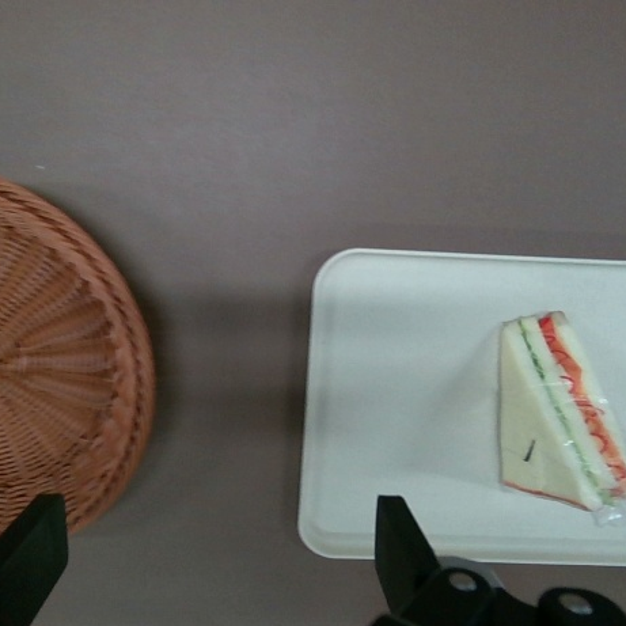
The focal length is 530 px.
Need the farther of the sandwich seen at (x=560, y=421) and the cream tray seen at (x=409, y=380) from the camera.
the cream tray
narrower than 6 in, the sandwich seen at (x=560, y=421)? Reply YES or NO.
YES
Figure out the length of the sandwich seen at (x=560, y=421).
5.6 in
